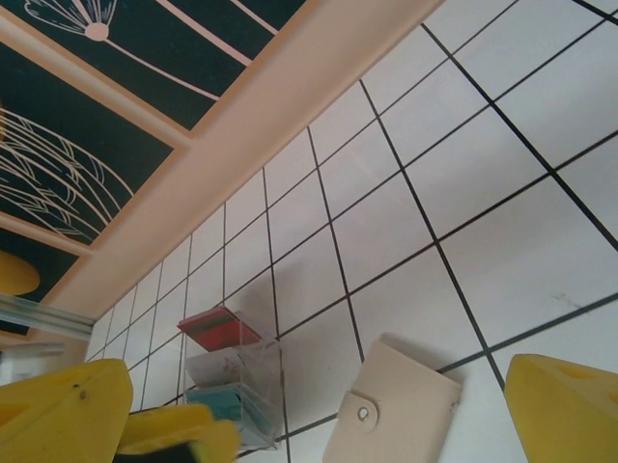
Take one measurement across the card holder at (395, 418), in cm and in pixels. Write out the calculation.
Actual span ~ 8.4 cm
Opposite edges: (345, 395), (448, 432)
Span in the image = sqrt((448 - 345)**2 + (432 - 395)**2) = 109 px
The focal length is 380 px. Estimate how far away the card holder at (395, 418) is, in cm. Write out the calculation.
Depth = focal length * actual span / span in the image = 380 * 8.4 / 109 = 29.3 cm
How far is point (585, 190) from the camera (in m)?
0.258
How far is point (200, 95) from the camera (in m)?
0.550
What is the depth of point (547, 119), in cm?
30.2
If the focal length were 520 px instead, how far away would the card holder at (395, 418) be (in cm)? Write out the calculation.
Depth = focal length * actual span / span in the image = 520 * 8.4 / 109 = 40.1 cm
